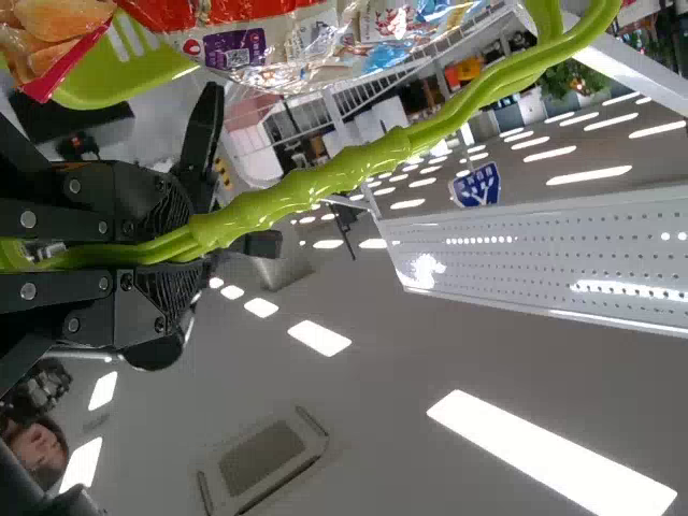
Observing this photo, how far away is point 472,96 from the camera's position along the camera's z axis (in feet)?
0.54

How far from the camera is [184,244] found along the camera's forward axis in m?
0.17

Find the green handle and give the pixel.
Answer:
[334, 171]

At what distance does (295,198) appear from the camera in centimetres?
16.0

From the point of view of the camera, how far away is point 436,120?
0.17 meters

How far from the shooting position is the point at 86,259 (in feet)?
0.48

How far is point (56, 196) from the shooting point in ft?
0.44
